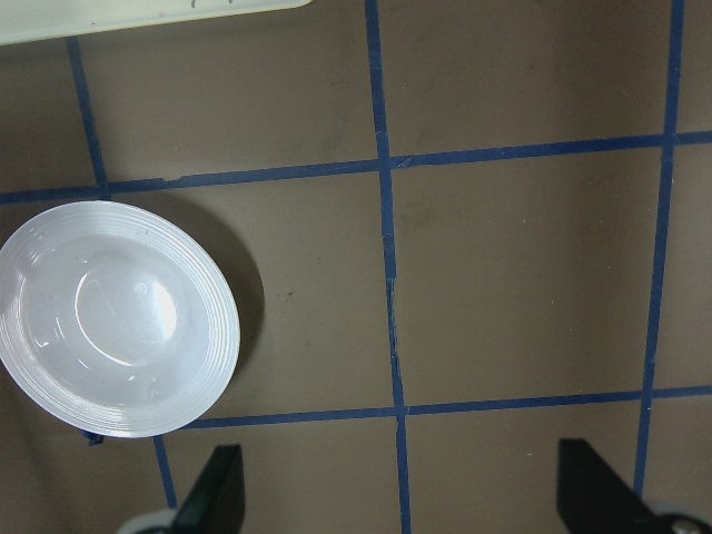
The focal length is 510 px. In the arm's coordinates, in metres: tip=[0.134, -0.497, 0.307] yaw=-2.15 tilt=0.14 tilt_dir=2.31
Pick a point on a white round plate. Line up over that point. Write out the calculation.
White round plate: pixel (119, 325)
Going straight down, the gripper lands at: (384, 255)
Offset right in the image ≈ -0.247 m
Offset up in the image ≈ -0.062 m
Image right, in the arm's axes = (cos(yaw), sin(yaw)) = (cos(-2.15), sin(-2.15)) = (-0.547, -0.837)
Image up, in the arm's axes = (-sin(yaw), cos(yaw)) = (0.837, -0.547)
Move = offset right × image right + offset up × image up = -0.247 × (-0.547, -0.837) + (-0.062) × (0.837, -0.547) = (0.083, 0.241) m
Goal = tip + move = (0.134, -0.497) + (0.083, 0.241) = (0.217, -0.256) m
Length of the move = √(0.083² + 0.241²) = 0.255 m
Lined up already (within 0.02 m)? 0.255 ≥ 0.02, so no
